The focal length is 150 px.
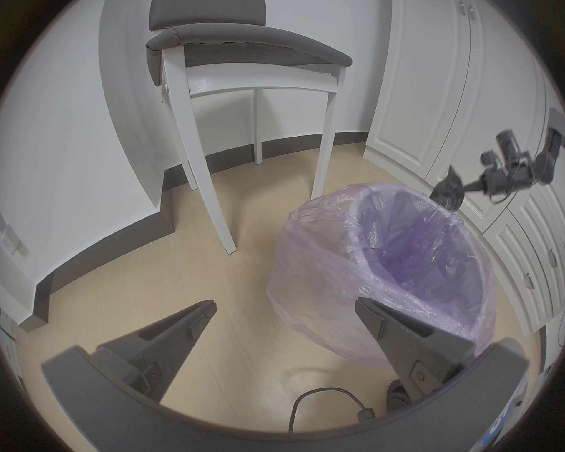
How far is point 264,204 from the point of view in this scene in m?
0.519

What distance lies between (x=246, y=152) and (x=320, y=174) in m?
0.403

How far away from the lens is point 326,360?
234 millimetres

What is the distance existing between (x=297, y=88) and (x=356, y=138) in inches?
40.82

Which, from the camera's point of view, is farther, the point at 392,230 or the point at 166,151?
the point at 166,151

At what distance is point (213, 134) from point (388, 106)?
0.855m

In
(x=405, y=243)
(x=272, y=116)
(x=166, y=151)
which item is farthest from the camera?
(x=272, y=116)

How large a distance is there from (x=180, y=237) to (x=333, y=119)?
53.8 cm

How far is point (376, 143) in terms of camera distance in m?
0.714

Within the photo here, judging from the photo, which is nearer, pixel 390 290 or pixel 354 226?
pixel 390 290

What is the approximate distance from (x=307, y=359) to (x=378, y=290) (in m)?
0.251

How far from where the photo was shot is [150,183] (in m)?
0.348

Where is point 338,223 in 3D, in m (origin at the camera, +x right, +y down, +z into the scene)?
(0.056, -0.003, 0.147)

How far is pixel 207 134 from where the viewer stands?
1.716 ft

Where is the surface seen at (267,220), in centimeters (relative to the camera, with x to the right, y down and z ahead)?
(-4.3, -1.7, 47.0)

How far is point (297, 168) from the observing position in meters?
0.690

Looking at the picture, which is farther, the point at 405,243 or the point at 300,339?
the point at 300,339

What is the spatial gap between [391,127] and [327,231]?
2.816ft

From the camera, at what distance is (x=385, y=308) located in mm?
65

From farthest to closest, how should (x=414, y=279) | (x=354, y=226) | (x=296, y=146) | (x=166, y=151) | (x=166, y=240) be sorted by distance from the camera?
(x=296, y=146)
(x=166, y=151)
(x=166, y=240)
(x=414, y=279)
(x=354, y=226)

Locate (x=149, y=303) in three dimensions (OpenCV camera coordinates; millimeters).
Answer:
(-329, 192, 279)

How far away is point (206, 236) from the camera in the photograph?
422 millimetres

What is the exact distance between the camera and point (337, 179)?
0.645 metres
